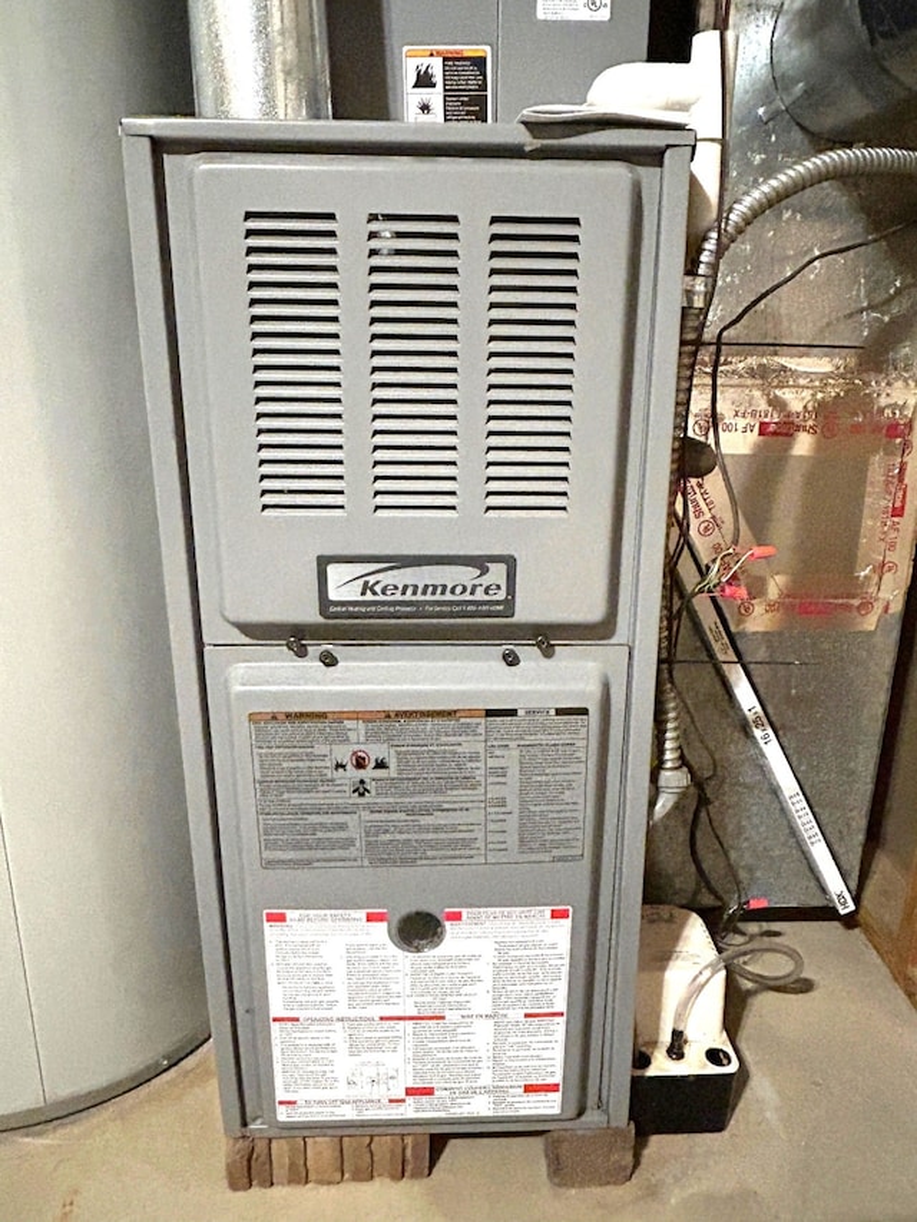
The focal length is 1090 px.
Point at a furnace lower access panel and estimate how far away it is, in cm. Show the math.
Location: (417, 878)
Opposite edges: (409, 1115), (421, 651)
Apparent size = √((421 − 409)² + (1115 − 651)²) = 464 px
Actual size ≈ 46.1 cm
Depth = focal length × actual size ÷ apparent size = 1090 × 46.1 ÷ 464 = 108.3 cm
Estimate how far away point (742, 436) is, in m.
1.400
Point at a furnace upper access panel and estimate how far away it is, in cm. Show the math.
Location: (414, 383)
Opposite edges: (367, 632), (466, 138)
Apparent size = √((466 − 367)² + (632 − 138)²) = 504 px
Actual size ≈ 43.2 cm
Depth = focal length × actual size ÷ apparent size = 1090 × 43.2 ÷ 504 = 93.4 cm
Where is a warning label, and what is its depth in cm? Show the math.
Location: (420, 788)
Opposite edges: (257, 788), (583, 785)
Apparent size = √((583 − 257)² + (788 − 785)²) = 326 px
Actual size ≈ 31.4 cm
Depth = focal length × actual size ÷ apparent size = 1090 × 31.4 ÷ 326 = 105.0 cm
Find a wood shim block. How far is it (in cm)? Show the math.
Location: (589, 1156)
Opposite edges: (545, 1159), (632, 1153)
Apparent size = √((632 − 545)² + (1159 − 1153)²) = 87 px
Actual size ≈ 9.7 cm
Depth = focal length × actual size ÷ apparent size = 1090 × 9.7 ÷ 87 = 121.5 cm
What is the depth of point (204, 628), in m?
1.010
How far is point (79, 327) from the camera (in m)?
1.081
